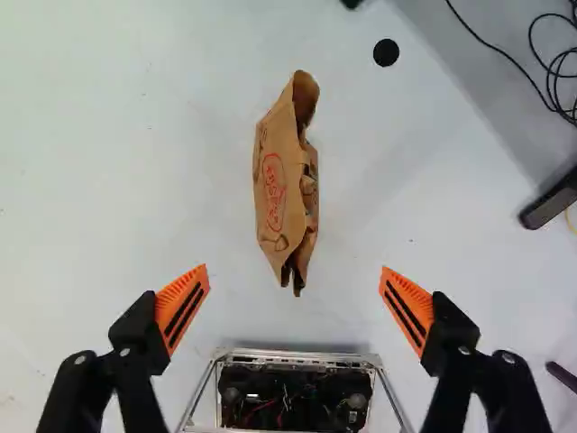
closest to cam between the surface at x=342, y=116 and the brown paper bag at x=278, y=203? The brown paper bag at x=278, y=203
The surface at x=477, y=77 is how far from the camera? 0.616 m
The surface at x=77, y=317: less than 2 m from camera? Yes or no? Yes
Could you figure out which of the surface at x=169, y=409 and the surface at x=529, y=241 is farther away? The surface at x=169, y=409
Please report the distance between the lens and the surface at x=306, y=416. 0.665 m
